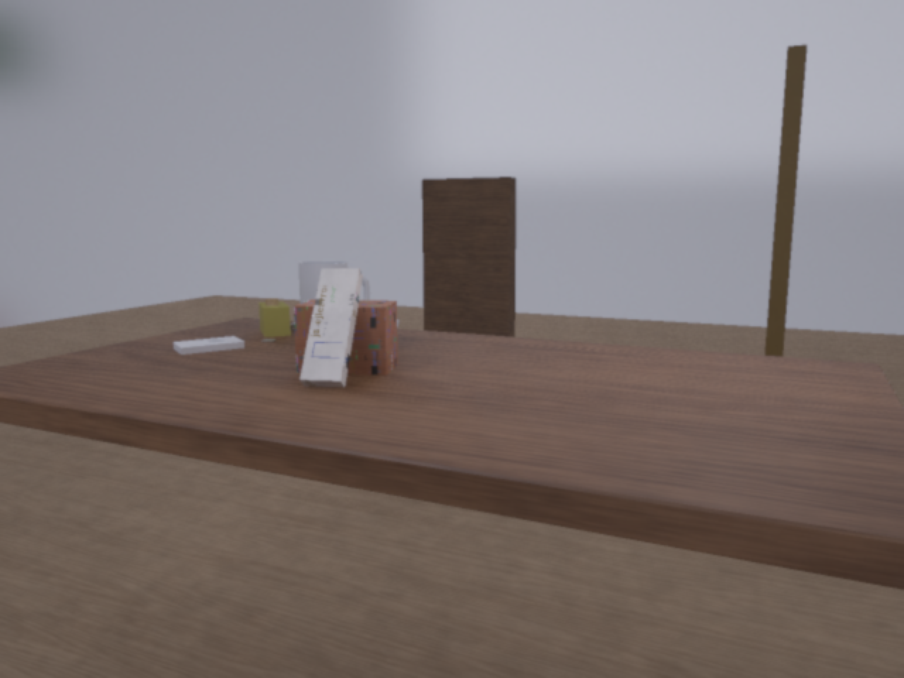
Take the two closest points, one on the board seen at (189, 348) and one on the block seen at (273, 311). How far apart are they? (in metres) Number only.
0.053

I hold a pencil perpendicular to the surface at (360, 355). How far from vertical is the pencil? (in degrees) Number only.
90

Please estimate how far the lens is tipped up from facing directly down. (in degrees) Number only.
80

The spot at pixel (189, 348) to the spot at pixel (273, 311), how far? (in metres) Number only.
0.150

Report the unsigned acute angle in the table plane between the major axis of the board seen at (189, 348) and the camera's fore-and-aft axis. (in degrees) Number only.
58

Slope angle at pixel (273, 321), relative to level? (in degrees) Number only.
90

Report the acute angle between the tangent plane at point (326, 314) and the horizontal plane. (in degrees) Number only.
53

